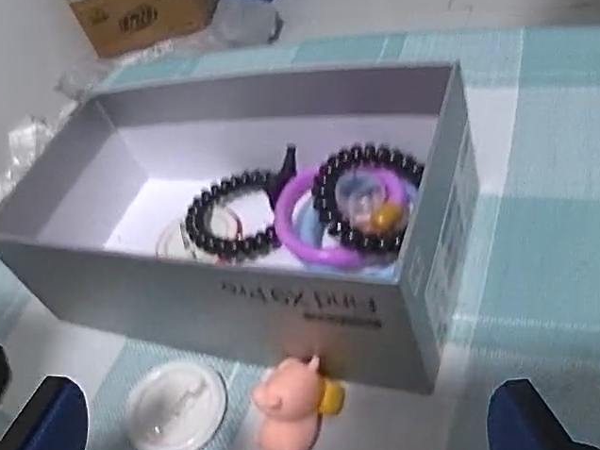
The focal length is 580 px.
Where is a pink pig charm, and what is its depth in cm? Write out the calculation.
Position in the image: (292, 396)
Endpoints: (258, 443), (324, 377)
Span in pixels = sqrt((324 - 258)^2 + (443 - 377)^2) = 93 px
Actual span ≈ 3.1 cm
Distance from the camera = focal length * actual span / span in pixels = 580 * 3.1 / 93 = 19.3 cm
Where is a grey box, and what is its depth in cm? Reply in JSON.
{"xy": [177, 137], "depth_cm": 28.0}
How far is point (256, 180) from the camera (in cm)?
27.2
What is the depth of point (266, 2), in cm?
125.9
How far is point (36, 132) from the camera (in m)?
1.045
